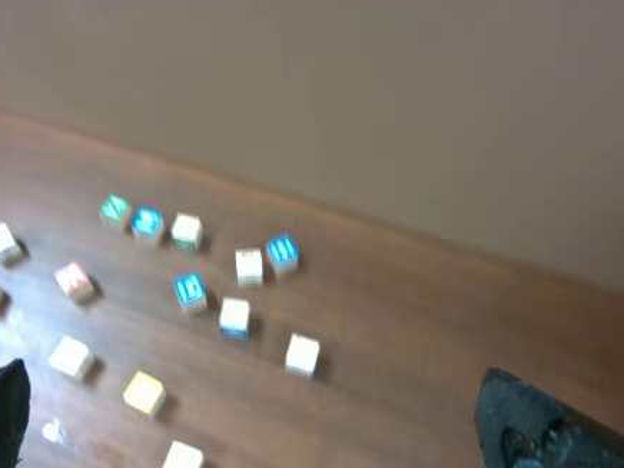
The yellow cube lies roughly 41.9 cm from the fingertips.
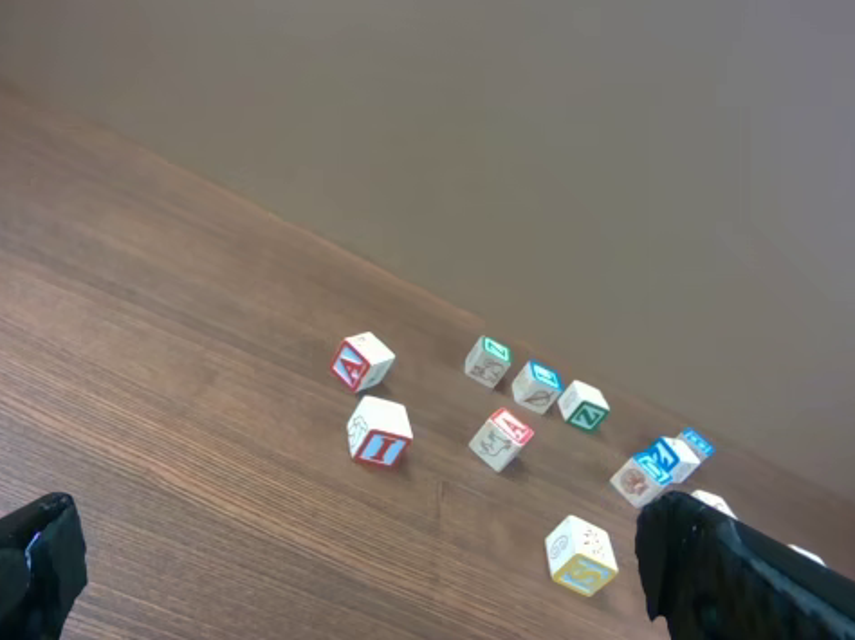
The cream cube at 579,552 lies roughly 29.7 cm from the fingertips.
